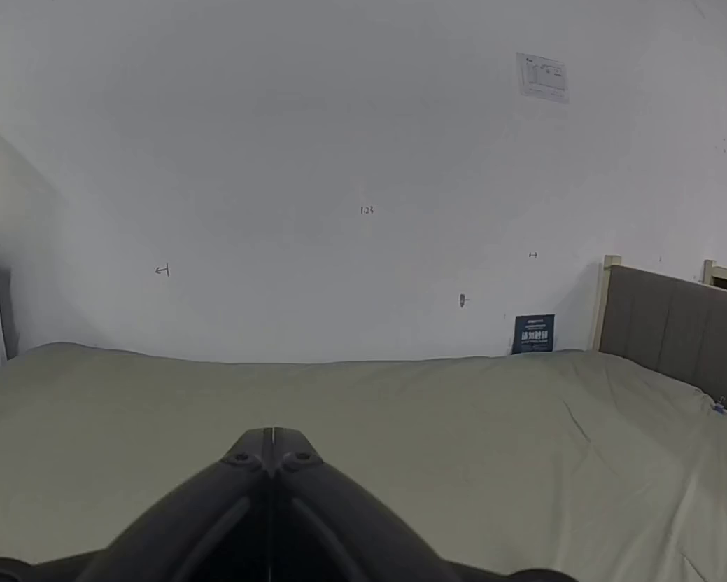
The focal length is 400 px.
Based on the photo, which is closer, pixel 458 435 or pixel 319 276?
pixel 458 435

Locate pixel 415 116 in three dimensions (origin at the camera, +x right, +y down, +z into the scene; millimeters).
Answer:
(182, -546, 1187)

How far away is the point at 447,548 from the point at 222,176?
3.610ft

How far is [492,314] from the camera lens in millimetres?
1349

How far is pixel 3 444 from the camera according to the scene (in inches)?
19.93

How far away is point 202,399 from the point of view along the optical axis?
2.842 feet

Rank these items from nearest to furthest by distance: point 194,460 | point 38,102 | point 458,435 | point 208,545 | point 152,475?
point 208,545 < point 152,475 < point 194,460 < point 458,435 < point 38,102

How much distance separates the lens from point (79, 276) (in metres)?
1.087

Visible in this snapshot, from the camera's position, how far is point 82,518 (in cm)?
42.3

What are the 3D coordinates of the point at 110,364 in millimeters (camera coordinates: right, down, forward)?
(-716, 226, 970)

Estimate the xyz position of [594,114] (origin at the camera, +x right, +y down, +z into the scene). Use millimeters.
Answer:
(926, -644, 1298)

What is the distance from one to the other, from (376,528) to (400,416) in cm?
85.5

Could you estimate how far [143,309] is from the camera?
114.3 centimetres

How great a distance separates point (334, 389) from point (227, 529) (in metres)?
0.957

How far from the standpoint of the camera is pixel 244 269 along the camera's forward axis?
117.8 centimetres

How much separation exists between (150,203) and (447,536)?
3.829ft

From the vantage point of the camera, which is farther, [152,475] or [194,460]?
[194,460]

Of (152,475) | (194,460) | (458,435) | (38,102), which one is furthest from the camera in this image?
(38,102)

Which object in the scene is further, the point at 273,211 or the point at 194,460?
the point at 273,211

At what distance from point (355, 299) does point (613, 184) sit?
1.110 meters

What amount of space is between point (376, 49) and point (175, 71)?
0.652m

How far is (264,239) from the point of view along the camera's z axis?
1173mm

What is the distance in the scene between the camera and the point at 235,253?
1.165m
